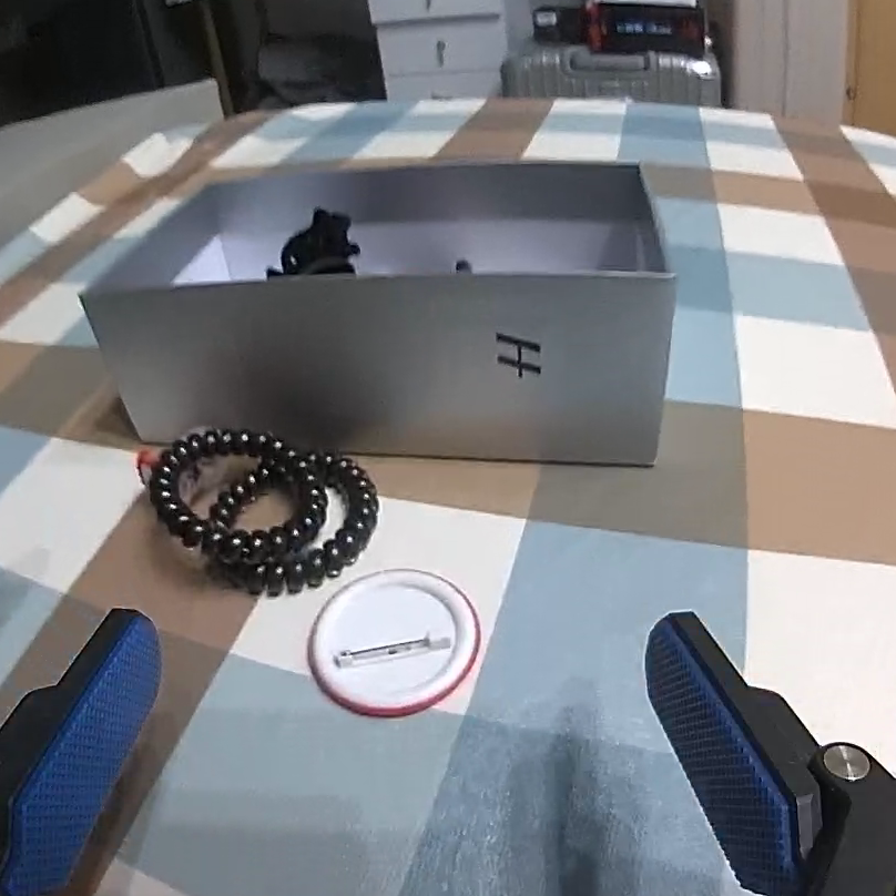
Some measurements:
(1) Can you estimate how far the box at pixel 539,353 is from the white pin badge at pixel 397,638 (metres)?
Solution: 0.083
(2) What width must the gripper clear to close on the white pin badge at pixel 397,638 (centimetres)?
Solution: 4.2
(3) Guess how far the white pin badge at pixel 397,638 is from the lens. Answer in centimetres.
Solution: 16.2
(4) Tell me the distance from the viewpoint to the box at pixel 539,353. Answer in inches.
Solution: 7.1
